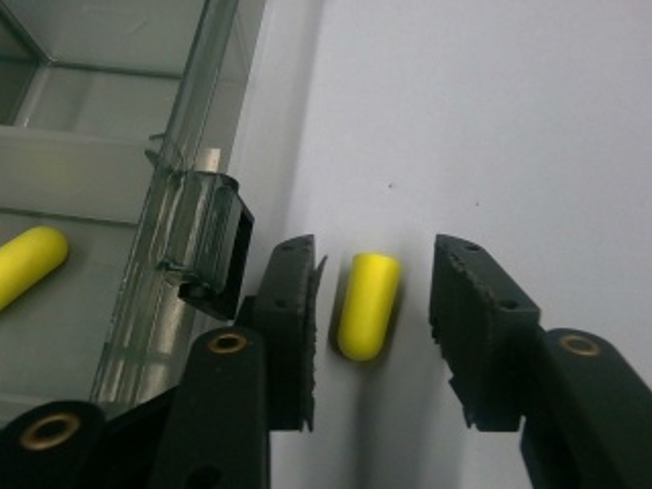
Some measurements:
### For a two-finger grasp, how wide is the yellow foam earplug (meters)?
0.012

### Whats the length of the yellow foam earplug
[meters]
0.026

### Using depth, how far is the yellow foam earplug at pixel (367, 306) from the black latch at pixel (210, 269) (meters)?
0.038

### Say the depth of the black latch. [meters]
0.087

